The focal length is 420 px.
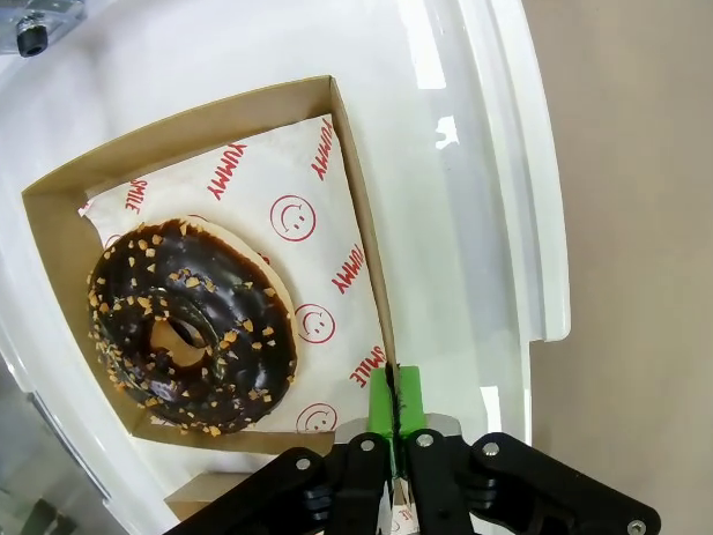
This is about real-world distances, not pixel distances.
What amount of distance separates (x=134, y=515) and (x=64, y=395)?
0.369 ft

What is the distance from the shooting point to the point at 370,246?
145mm

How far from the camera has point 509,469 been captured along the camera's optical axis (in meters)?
0.088

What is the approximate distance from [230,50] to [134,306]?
0.328 feet

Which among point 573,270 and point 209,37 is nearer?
point 209,37

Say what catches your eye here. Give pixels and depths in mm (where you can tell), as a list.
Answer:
- shallow brown cardboard tray (357, 192): 138 mm
- chocolate donut (192, 327)

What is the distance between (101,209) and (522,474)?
189mm

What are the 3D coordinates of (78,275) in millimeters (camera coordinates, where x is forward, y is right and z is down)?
(161, -126, 3)

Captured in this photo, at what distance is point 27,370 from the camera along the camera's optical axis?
199 mm

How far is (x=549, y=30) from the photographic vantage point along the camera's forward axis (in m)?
0.123

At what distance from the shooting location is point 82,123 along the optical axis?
15.0cm

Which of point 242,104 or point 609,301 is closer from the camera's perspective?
point 242,104

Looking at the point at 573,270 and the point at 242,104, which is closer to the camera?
the point at 242,104

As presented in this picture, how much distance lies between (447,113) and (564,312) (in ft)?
0.260

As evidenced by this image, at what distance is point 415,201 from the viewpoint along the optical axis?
0.476 ft

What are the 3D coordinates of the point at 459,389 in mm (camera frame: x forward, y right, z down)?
(171, 44, 53)

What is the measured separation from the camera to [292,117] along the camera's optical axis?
5.40 inches

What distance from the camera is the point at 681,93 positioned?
120mm
